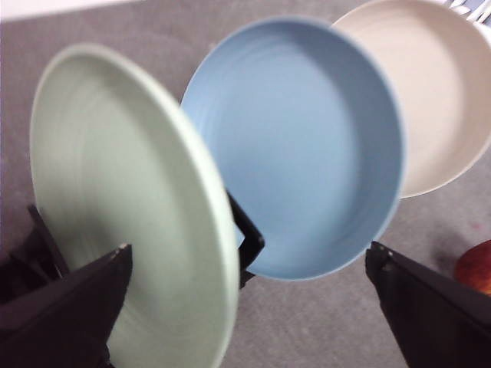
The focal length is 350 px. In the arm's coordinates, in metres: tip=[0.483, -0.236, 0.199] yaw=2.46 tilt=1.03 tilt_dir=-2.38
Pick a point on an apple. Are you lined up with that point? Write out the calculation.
Apple: at (472, 267)
Where the gripper would land if lowered vertically: (240, 276)
Error right in the picture ≈ 0.248 m
Error up in the picture ≈ 0.083 m
Picture right, in the arm's axes = (cos(yaw), sin(yaw)) = (cos(2.46), sin(2.46)) = (-0.777, 0.630)
Picture up, in the arm's axes = (-sin(yaw), cos(yaw)) = (-0.630, -0.777)
Move = error right * picture right + error up * picture up = 0.248 * (-0.777, 0.630) + 0.083 * (-0.630, -0.777) = (-0.245, 0.092) m
Target = tip + move = (0.483, -0.236) + (-0.245, 0.092) = (0.238, -0.144) m
Distance to move = sqrt((-0.245)^2 + 0.092^2) = 0.262 m
Lined up (within 0.02 m)? 0.262 >= 0.02, so no
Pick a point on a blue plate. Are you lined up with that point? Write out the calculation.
Blue plate: at (294, 111)
Where the gripper would land if lowered vertically: (240, 276)
Error right in the picture ≈ 0.047 m
Error up in the picture ≈ 0.156 m
Picture right, in the arm's axes = (cos(yaw), sin(yaw)) = (cos(2.46), sin(2.46)) = (-0.777, 0.630)
Picture up, in the arm's axes = (-sin(yaw), cos(yaw)) = (-0.630, -0.777)
Move = error right * picture right + error up * picture up = 0.047 * (-0.777, 0.630) + 0.156 * (-0.630, -0.777) = (-0.135, -0.092) m
Target = tip + move = (0.483, -0.236) + (-0.135, -0.092) = (0.348, -0.328) m
Distance to move = sqrt((-0.135)^2 + (-0.092)^2) = 0.163 m
Lined up (within 0.02 m)? 0.163 >= 0.02, so no
